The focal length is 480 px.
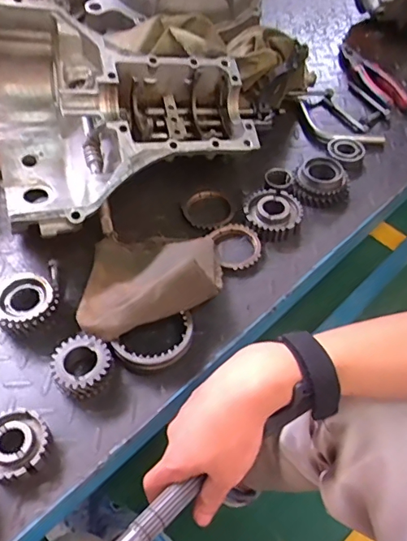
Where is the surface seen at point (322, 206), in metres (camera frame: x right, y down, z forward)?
(0.149, -0.081, 0.602)

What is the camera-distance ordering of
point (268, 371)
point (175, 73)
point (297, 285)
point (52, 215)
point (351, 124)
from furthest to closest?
1. point (351, 124)
2. point (175, 73)
3. point (297, 285)
4. point (52, 215)
5. point (268, 371)

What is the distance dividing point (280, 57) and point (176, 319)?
40.9 cm

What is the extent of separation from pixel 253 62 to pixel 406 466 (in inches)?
20.28

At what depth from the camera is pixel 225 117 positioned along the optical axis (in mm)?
639

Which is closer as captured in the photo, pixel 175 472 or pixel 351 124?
pixel 175 472

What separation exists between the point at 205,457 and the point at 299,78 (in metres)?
0.602

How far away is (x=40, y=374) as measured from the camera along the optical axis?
46.3 cm

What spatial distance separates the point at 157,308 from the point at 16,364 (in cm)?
14.8

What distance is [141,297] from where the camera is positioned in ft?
1.498

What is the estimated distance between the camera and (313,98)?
76.3cm

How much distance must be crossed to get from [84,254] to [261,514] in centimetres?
74.6

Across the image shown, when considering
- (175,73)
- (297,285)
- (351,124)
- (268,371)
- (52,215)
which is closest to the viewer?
(268,371)

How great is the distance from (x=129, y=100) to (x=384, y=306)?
3.781 ft

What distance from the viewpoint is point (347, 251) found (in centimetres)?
57.5

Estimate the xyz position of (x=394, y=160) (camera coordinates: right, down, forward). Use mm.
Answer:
(272, -158, 679)

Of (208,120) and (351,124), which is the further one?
(351,124)

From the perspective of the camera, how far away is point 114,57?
56.0 centimetres

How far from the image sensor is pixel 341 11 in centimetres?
94.9

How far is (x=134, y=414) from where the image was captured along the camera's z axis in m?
0.441

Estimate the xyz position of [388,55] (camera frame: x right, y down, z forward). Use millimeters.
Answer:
(340, -395, 874)

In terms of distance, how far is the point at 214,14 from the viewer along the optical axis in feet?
2.725
